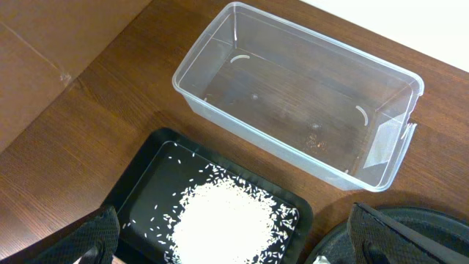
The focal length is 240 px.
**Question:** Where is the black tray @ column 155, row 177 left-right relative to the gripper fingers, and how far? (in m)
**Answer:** 0.129 m to the left

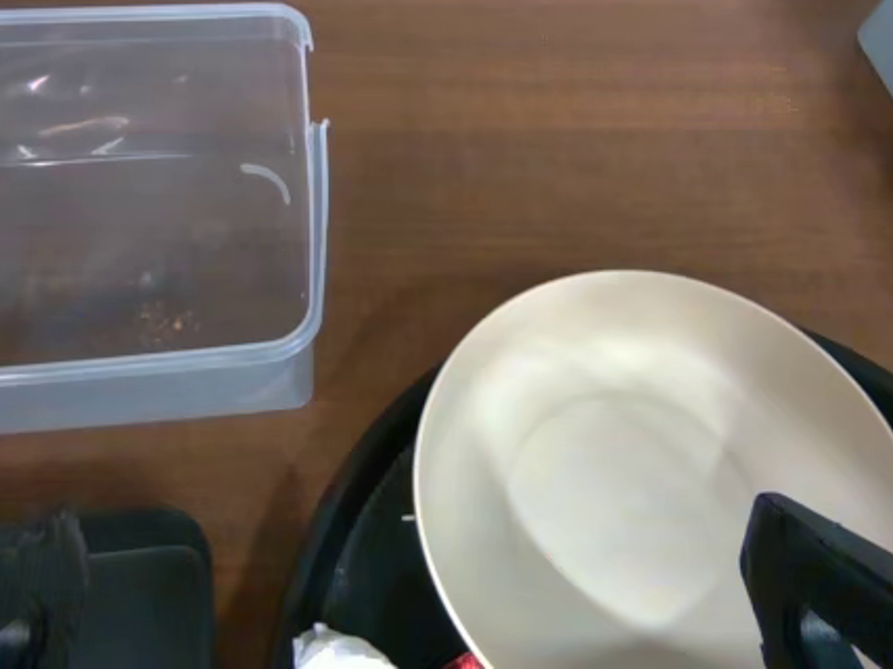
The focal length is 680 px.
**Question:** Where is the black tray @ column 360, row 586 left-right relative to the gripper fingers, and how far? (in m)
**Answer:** 0.026 m to the left

